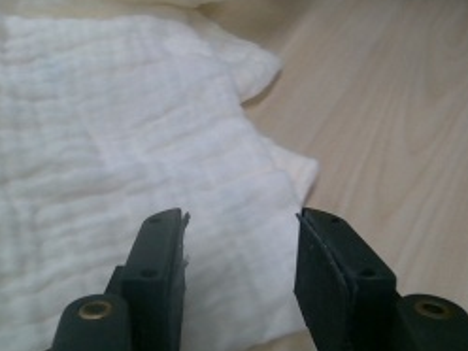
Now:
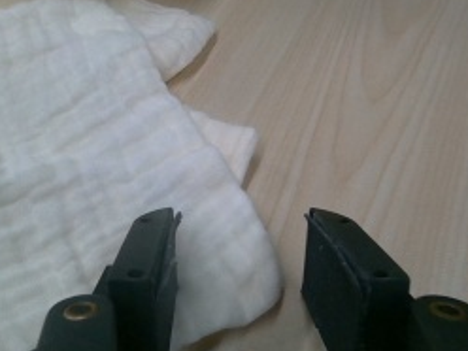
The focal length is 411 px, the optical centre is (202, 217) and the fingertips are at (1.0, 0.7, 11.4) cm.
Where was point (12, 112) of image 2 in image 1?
[111, 112]
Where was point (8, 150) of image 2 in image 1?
[105, 144]
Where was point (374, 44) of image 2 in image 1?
[417, 103]
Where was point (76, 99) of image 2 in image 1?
[167, 109]
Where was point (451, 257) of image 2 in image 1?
out of view
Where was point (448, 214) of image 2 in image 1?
out of view
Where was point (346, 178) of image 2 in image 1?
[386, 216]
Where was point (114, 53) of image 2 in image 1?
[203, 76]
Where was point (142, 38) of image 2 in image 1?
[226, 65]
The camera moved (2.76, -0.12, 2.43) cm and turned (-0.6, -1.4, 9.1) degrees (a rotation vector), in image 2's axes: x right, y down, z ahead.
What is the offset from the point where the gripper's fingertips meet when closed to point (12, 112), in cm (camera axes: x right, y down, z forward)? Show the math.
Same point in image 1: (111, 112)
Lens distortion: small
With the camera's turn undone = (111, 112) rotated by (0.6, 1.4, -9.1) degrees = (106, 123)
Parallax in x = 106 - 12 = 94 px
Pixels from centre = 106 - 202 = -96 px
Depth = (focal length × move right - pixels from centre × move ahead) / parallax = (411 × 2.76 - (-96) × 2.43) / 94 = (1134.36 - (-233.28)) / 94 = 1367.64 / 94 = 14.5 cm
Right of the camera = (x - centre x) × depth / focal length = (12 - 202) × 14.5 / 411 = -6.7 cm
Down from the camera = (y - centre y) × depth / focal length = (112 - 217) × 14.5 / 411 = -3.7 cm
From the fingertips = (right, down, depth) - fingertips = (-6.7, -3.7, 14.5) - (1.0, 0.7, 11.4) = (-7.7, -4.4, 3.1) cm
Between the fingers? no
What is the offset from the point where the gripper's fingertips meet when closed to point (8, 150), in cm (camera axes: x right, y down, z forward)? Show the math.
Same point in image 1: (105, 144)
Lens distortion: small
With the camera's turn undone = (105, 144) rotated by (0.6, 1.4, -9.1) degrees = (105, 155)
Parallax in x = 105 - 8 = 97 px
Pixels from centre = 105 - 202 = -97 px
Depth = (focal length × move right - pixels from centre × move ahead) / parallax = (411 × 2.76 - (-97) × 2.43) / 97 = (1134.36 - (-235.71)) / 97 = 1370.07 / 97 = 14.1 cm
Right of the camera = (x - centre x) × depth / focal length = (8 - 202) × 14.1 / 411 = -6.7 cm
Down from the camera = (y - centre y) × depth / focal length = (150 - 217) × 14.1 / 411 = -2.3 cm
From the fingertips = (right, down, depth) - fingertips = (-6.7, -2.3, 14.1) - (1.0, 0.7, 11.4) = (-7.7, -3.0, 2.7) cm
Between the fingers? no
